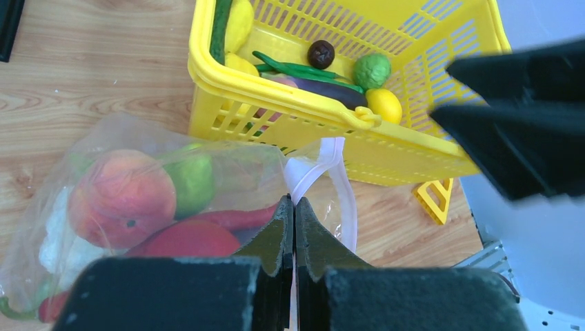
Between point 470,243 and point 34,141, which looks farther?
point 470,243

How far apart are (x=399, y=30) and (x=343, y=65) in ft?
0.392

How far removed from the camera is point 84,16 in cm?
39.6

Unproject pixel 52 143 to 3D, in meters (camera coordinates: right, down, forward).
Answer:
(-0.283, -0.029, 0.340)

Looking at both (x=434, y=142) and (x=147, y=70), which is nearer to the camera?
(x=434, y=142)

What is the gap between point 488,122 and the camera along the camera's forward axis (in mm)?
175

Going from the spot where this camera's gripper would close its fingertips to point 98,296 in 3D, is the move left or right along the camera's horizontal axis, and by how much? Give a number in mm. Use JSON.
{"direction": "left", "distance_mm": 20}

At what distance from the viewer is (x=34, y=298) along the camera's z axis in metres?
0.278

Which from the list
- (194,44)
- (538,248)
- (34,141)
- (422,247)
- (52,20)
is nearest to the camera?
(194,44)

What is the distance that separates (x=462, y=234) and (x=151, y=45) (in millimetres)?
705

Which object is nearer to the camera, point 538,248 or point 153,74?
point 153,74

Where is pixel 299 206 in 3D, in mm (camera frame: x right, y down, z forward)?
(0, 16, 129)

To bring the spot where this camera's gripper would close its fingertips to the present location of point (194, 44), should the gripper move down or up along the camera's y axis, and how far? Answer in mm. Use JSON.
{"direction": "up", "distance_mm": 98}

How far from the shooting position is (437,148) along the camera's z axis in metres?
0.306

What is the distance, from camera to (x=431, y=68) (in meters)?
0.547

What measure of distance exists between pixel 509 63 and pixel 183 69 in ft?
1.326

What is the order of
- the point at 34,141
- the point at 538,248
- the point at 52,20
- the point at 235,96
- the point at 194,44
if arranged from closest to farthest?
the point at 194,44, the point at 235,96, the point at 34,141, the point at 52,20, the point at 538,248

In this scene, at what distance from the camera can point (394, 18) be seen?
0.501 metres

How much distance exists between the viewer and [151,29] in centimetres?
43.6

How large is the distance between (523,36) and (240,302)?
0.819 metres

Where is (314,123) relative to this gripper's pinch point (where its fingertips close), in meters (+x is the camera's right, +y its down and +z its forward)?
(0.016, -0.058, 0.119)

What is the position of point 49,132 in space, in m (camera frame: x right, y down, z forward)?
(-0.288, -0.041, 0.341)

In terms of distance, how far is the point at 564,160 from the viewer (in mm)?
164

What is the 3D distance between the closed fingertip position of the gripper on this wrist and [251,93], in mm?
100

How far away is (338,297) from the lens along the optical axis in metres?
0.034

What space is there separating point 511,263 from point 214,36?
0.815m
